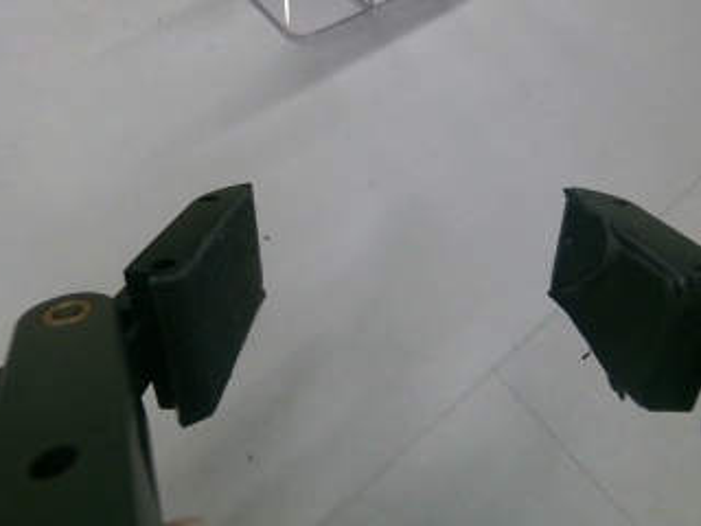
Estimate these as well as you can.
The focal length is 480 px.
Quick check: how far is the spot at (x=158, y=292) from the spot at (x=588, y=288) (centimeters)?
8.3 centimeters

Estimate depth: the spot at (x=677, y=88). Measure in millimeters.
215 millimeters

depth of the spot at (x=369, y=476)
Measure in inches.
5.3 inches

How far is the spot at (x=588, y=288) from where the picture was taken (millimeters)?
98 millimeters

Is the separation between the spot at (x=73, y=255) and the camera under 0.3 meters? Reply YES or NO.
YES

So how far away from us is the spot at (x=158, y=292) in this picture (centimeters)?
7.6 centimeters

